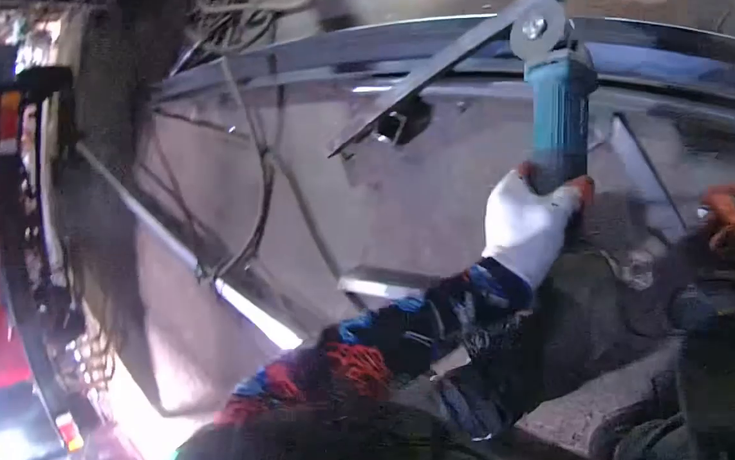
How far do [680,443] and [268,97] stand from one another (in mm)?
1050

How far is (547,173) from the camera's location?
0.362m

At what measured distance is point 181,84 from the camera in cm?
117.2

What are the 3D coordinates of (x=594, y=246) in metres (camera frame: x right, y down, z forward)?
(0.311, 0.021, 0.480)

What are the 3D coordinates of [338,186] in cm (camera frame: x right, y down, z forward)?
(-5.9, -8.6, 79.2)

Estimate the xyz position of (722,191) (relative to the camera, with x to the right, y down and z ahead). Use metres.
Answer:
(0.348, -0.043, 0.274)

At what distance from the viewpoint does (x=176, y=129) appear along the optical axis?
1.220 metres

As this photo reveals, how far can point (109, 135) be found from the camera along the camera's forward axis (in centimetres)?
176.0

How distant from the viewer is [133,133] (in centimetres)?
150.2

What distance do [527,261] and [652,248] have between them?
0.268m

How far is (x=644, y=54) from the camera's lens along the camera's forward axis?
0.386 metres

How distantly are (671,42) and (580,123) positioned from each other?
0.216m

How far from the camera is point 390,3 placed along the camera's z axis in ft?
2.218

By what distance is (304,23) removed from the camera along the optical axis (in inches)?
31.70

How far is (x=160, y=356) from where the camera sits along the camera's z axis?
176.1 centimetres

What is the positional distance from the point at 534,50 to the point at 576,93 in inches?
2.60
